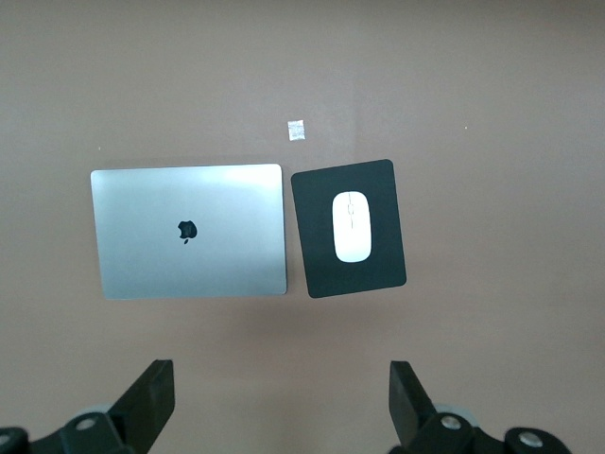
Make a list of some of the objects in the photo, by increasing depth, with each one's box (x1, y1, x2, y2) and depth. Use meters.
small white sticker: [288, 120, 305, 141]; 0.573 m
black mouse pad: [291, 160, 406, 298]; 0.586 m
silver laptop: [91, 164, 286, 299]; 0.587 m
white computer mouse: [332, 191, 372, 263]; 0.590 m

